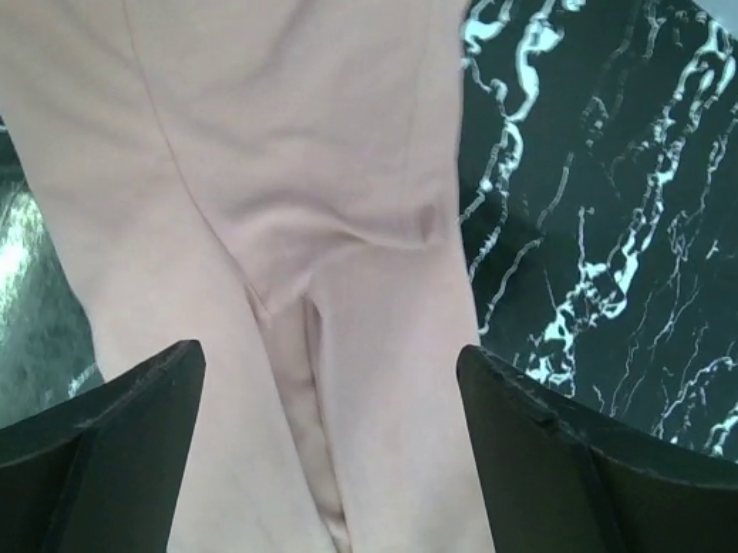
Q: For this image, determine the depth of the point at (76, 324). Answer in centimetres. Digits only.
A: 28.4
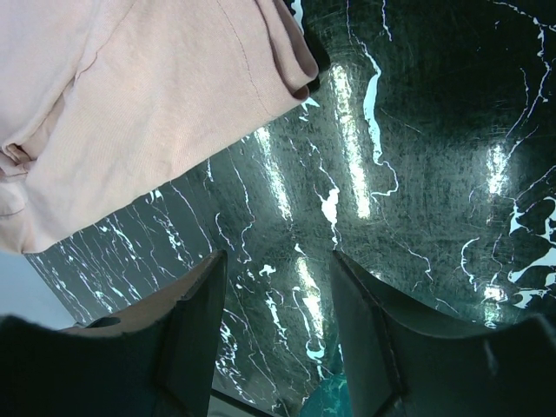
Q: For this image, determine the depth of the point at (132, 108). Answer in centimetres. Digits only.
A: 24.9
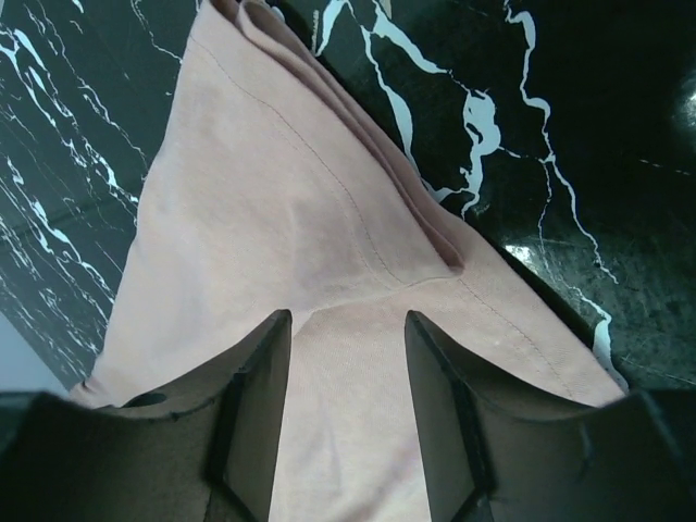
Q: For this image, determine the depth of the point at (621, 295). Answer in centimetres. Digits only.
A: 14.4
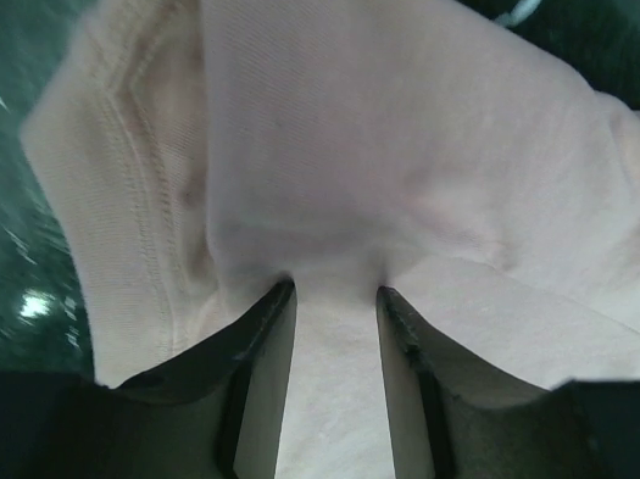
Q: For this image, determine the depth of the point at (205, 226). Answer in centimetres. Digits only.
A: 13.6
